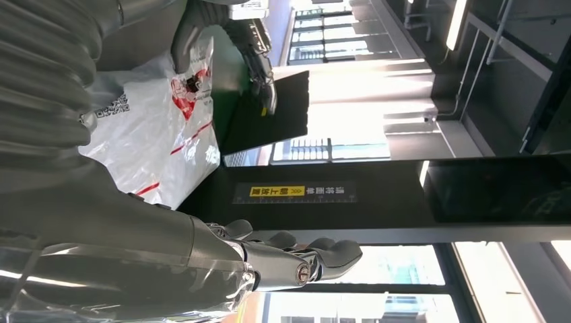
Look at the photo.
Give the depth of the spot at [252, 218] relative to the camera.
approximately 0.459 m
